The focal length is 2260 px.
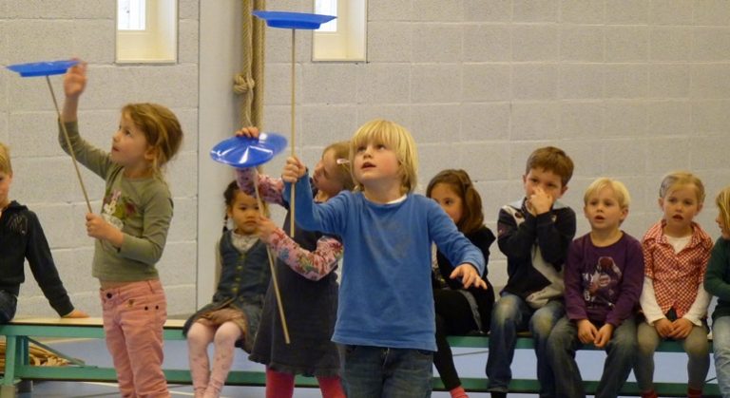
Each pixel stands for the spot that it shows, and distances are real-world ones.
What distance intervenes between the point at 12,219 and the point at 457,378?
177 cm

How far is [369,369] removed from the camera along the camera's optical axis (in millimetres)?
6343

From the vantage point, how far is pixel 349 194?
6458 mm

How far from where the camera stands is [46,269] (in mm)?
8536

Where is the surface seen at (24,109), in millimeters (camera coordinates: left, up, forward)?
(1564, 410, 10387)

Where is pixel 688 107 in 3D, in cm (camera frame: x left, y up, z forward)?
(-206, 58, 1437)

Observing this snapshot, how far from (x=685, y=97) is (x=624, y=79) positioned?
62 cm

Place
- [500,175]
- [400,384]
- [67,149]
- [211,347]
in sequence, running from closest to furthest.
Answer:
[400,384], [67,149], [211,347], [500,175]

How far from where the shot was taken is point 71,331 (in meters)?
8.61

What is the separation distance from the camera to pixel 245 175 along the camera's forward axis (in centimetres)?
691

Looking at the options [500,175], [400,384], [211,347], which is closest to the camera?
[400,384]

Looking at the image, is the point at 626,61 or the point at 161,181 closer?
the point at 161,181

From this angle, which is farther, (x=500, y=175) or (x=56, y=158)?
(x=500, y=175)

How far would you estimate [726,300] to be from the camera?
820 centimetres

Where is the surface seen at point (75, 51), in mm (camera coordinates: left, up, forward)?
(1352, 688, 10573)

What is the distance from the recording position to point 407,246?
6397 millimetres

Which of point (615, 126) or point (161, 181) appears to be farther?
point (615, 126)

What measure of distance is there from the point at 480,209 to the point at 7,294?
1812mm

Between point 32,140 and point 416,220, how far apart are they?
4.37m

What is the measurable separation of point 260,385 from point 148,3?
10.6ft

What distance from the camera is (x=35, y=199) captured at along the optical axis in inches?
414

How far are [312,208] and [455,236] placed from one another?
1.45 feet

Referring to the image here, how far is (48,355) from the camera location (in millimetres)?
9266
